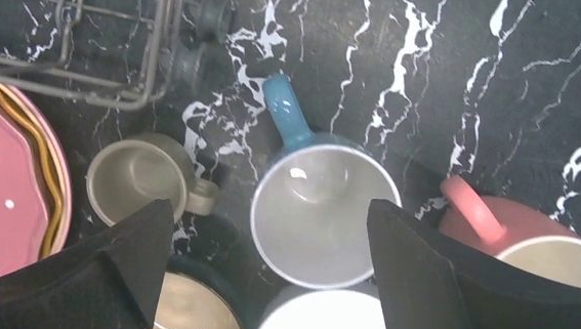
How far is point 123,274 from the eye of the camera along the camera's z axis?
0.325 ft

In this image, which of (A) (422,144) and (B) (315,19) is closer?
(B) (315,19)

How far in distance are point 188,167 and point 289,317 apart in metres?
0.123

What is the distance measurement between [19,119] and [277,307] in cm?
21.2

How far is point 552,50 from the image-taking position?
316mm

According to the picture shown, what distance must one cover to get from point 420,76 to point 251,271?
20.0cm

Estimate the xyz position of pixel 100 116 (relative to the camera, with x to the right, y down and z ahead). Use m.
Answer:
(-0.144, -0.037, 0.331)

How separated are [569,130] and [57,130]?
38.4cm

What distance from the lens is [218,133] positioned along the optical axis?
33.4 cm

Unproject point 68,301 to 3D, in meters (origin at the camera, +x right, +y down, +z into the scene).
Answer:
(-0.037, 0.023, 0.073)

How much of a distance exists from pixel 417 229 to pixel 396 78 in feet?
0.753

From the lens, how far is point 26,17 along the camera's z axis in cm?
31.2

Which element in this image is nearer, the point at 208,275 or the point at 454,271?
the point at 454,271

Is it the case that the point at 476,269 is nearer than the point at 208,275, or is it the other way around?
the point at 476,269

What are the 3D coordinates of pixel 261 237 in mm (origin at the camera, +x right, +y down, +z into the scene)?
(-17, 41, 252)

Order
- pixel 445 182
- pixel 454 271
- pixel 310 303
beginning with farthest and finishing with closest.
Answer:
pixel 310 303, pixel 445 182, pixel 454 271

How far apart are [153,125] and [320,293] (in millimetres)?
172

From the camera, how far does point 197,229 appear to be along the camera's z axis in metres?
0.354

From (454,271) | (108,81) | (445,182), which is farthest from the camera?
(108,81)

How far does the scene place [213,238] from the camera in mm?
356

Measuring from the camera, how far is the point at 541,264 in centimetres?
31.1

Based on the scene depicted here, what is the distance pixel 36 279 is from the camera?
79 millimetres

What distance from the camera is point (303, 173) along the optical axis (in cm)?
33.2
